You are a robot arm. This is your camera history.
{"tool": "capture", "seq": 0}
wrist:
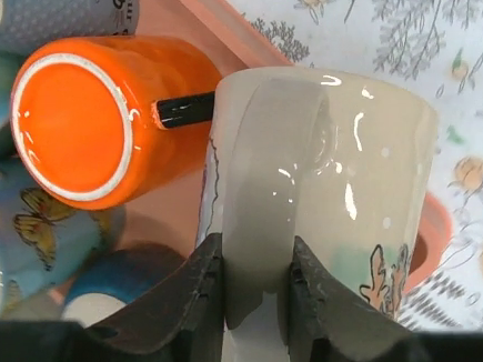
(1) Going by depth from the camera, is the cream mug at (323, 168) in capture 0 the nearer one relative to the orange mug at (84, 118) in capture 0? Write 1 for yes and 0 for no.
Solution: 1
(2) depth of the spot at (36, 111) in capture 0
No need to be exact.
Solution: 23cm
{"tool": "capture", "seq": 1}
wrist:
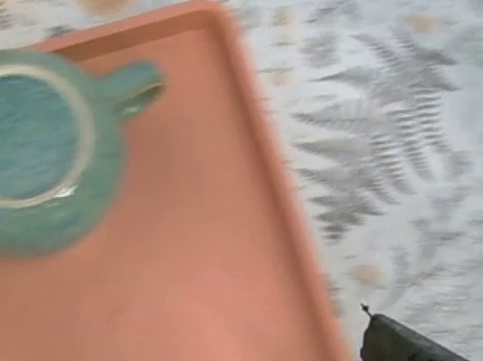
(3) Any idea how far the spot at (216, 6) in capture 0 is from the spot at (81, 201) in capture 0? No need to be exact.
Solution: 13cm
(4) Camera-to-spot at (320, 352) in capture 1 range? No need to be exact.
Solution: 40cm
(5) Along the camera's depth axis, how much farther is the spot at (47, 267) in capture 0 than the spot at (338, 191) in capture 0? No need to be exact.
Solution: 12cm
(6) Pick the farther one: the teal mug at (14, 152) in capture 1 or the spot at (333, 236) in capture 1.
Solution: the spot at (333, 236) in capture 1
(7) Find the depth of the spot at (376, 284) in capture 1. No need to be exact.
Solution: 44cm
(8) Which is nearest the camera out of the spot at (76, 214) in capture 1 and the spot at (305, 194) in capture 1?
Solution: the spot at (76, 214) in capture 1
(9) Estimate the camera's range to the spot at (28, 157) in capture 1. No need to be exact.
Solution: 31cm
